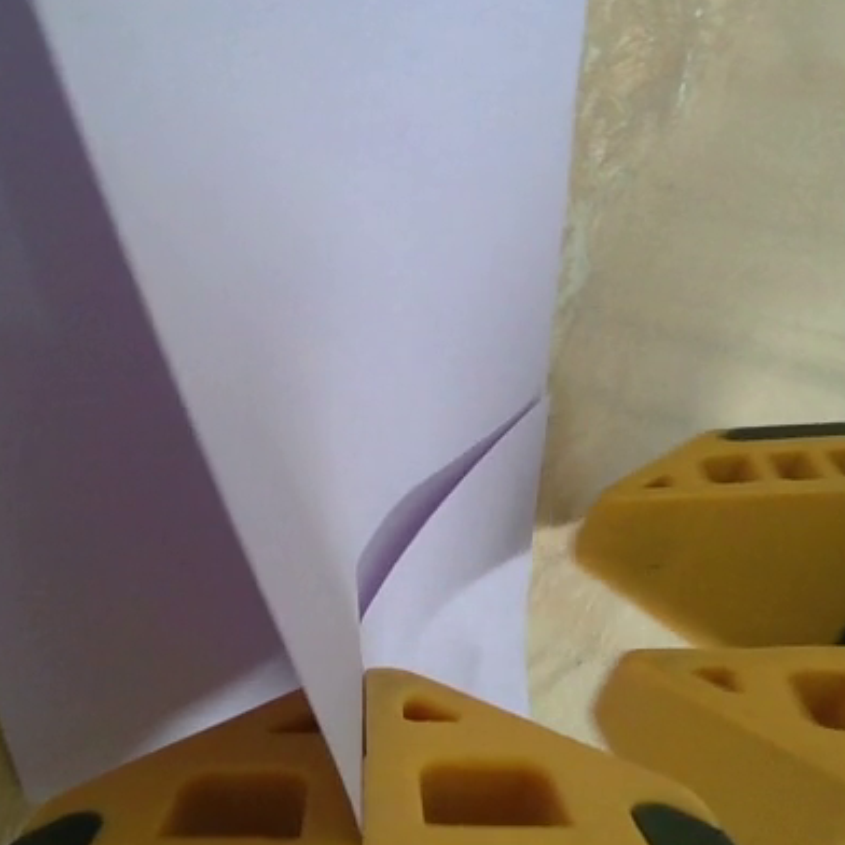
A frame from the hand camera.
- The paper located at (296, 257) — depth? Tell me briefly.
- Roughly 89 millimetres from the viewpoint.
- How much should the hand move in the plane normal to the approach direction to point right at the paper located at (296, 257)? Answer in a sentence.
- Move 7 millimetres left and 47 millimetres up.
